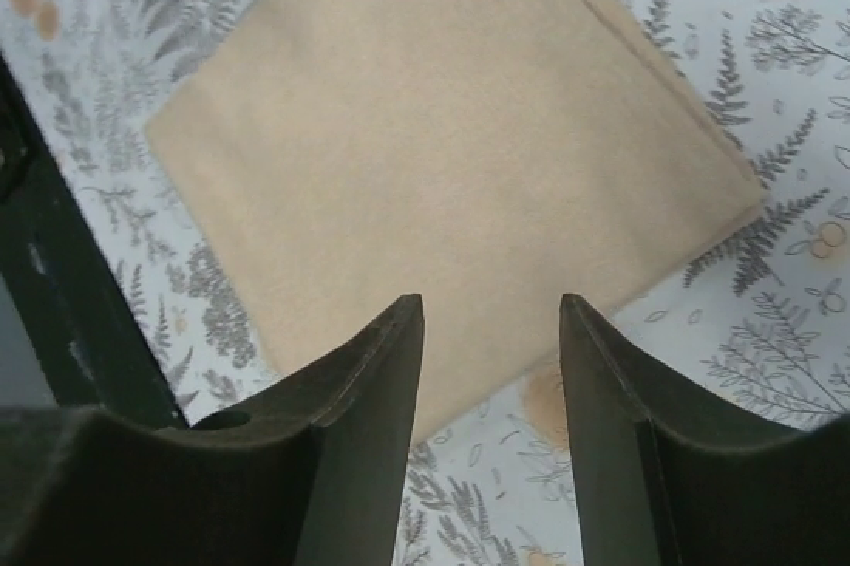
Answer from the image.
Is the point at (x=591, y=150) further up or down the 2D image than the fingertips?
Up
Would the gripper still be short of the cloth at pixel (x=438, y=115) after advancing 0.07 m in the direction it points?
Yep
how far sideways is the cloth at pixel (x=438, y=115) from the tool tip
0.026 m to the left
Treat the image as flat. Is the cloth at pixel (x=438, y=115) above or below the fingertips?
Above
